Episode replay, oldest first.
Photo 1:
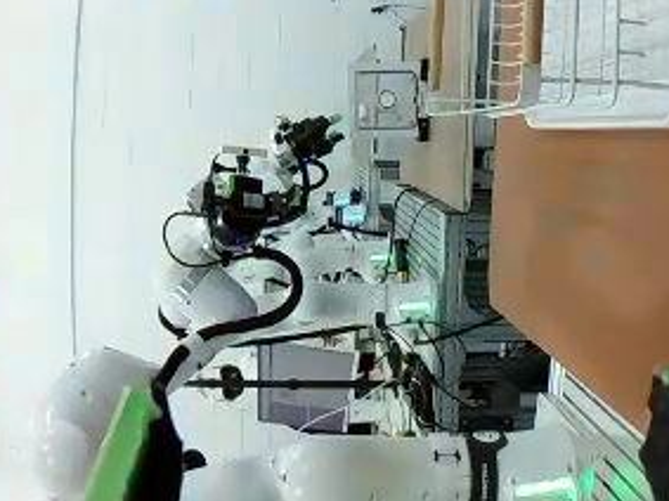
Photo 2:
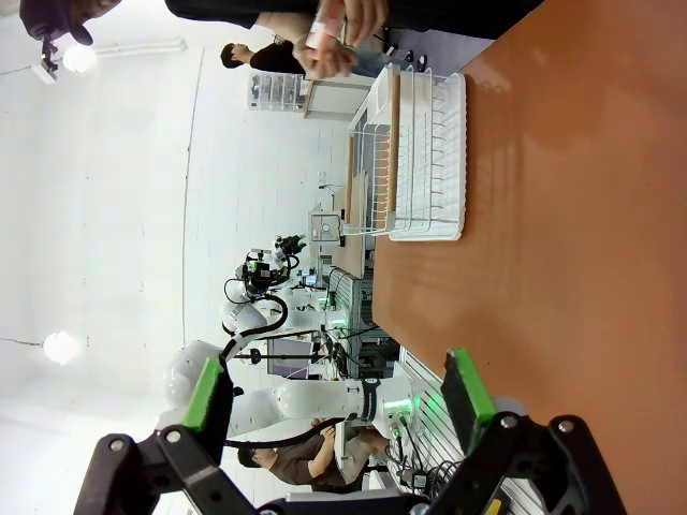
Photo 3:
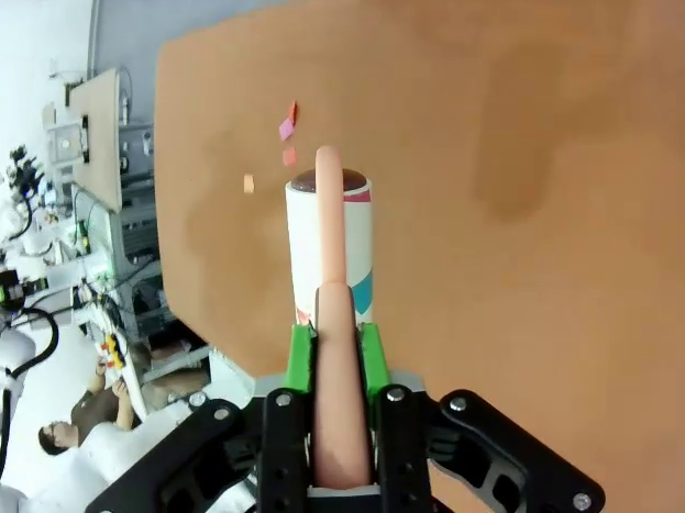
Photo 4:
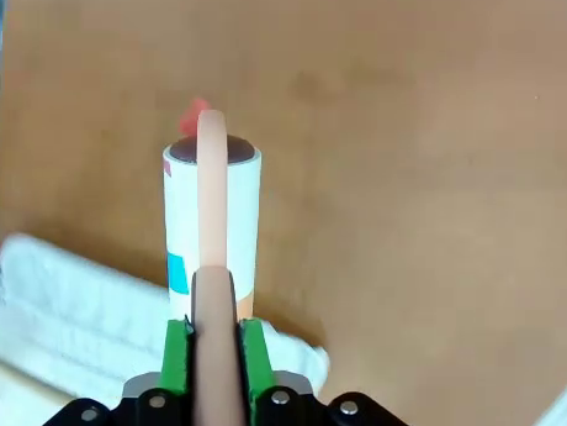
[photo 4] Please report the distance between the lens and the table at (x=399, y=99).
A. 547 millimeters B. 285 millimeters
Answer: B. 285 millimeters
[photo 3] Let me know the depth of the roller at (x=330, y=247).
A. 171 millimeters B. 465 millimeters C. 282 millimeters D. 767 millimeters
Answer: A. 171 millimeters
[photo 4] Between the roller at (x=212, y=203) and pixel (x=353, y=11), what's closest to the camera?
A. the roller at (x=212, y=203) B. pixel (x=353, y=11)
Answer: A. the roller at (x=212, y=203)
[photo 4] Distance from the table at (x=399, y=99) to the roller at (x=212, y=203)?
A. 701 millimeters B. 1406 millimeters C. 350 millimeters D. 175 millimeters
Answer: D. 175 millimeters
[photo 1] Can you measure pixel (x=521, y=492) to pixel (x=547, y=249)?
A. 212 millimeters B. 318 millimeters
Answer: B. 318 millimeters
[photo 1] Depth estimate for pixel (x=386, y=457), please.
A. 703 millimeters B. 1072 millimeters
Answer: B. 1072 millimeters
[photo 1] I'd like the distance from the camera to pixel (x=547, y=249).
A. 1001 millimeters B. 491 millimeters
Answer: A. 1001 millimeters
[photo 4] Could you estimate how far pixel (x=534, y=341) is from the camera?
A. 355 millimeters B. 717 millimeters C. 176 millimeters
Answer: A. 355 millimeters
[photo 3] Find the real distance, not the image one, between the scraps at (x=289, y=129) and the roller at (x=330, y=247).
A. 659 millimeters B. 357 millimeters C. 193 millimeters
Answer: B. 357 millimeters
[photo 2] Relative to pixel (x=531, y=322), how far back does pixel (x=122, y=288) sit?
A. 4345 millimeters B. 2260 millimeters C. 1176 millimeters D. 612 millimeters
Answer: A. 4345 millimeters
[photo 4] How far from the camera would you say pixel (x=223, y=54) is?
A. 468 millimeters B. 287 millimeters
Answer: B. 287 millimeters
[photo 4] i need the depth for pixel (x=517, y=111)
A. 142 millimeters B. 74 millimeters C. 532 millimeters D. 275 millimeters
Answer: D. 275 millimeters
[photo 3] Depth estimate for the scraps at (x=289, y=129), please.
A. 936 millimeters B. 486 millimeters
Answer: B. 486 millimeters
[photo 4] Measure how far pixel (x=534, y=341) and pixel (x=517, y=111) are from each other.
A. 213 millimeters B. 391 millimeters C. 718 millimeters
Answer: A. 213 millimeters
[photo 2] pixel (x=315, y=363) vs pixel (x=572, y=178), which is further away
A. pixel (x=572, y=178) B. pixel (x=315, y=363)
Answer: B. pixel (x=315, y=363)
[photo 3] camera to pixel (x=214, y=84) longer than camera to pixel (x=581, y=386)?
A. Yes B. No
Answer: A. Yes
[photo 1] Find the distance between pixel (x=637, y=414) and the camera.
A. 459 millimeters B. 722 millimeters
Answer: B. 722 millimeters
